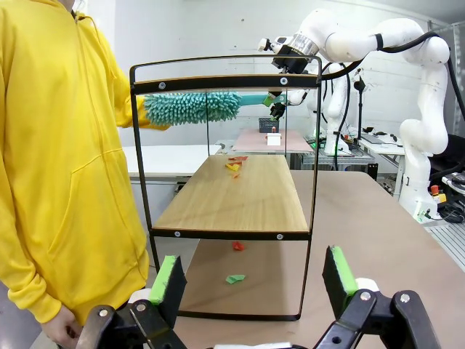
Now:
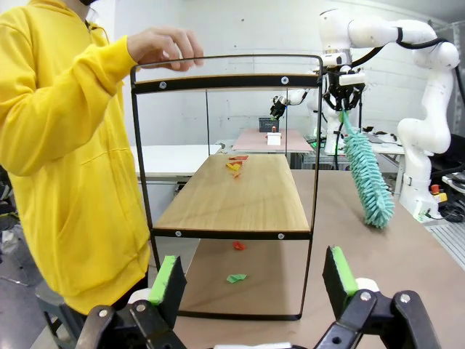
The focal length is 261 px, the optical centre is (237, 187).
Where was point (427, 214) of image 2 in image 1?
[427, 214]
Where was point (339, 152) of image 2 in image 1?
[339, 152]
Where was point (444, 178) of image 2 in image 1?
[443, 179]
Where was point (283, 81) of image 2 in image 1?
[282, 82]
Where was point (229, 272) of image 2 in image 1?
[229, 272]
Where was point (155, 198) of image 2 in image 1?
[155, 198]
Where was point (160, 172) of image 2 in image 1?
[159, 172]
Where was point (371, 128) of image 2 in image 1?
[371, 128]
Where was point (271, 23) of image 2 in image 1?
[271, 23]
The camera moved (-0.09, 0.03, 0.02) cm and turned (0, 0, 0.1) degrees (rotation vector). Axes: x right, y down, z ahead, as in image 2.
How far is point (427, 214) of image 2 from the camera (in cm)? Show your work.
In image 1: (427, 214)
Lens distortion: too large to triangulate
Depth ≈ 85.0 cm
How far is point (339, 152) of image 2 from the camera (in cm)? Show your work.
In image 1: (339, 152)
Lens distortion: too large to triangulate
Depth ≈ 192.6 cm
